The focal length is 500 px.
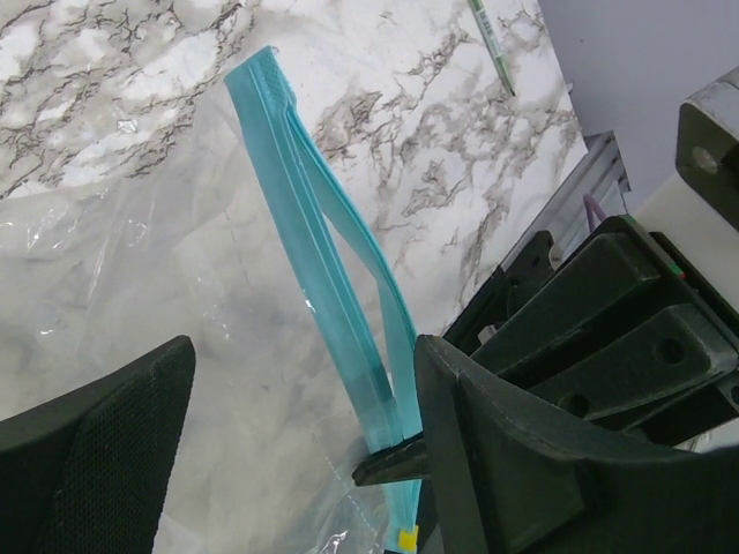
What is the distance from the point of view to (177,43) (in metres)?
0.294

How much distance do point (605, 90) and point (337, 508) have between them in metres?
0.578

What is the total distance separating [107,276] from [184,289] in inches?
1.76

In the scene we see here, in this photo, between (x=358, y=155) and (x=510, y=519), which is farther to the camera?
(x=358, y=155)

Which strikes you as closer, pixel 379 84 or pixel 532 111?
pixel 379 84

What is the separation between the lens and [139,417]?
3.86 inches

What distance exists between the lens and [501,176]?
1.724 ft

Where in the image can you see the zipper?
(319,254)

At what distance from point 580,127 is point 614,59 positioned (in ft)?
0.269

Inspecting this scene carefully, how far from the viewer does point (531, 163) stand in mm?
565

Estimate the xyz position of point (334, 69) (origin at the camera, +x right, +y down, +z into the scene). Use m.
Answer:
(-0.027, -0.156, 0.377)

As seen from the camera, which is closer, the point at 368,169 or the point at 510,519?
the point at 510,519

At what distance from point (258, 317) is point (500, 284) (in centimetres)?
27.2

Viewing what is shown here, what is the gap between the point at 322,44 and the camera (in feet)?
1.217

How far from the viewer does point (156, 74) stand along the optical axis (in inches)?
11.24

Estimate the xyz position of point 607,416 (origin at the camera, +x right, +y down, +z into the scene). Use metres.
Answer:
(0.078, 0.046, 0.170)

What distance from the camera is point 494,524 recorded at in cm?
8.2

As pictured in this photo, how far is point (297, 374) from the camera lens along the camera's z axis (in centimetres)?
35.0
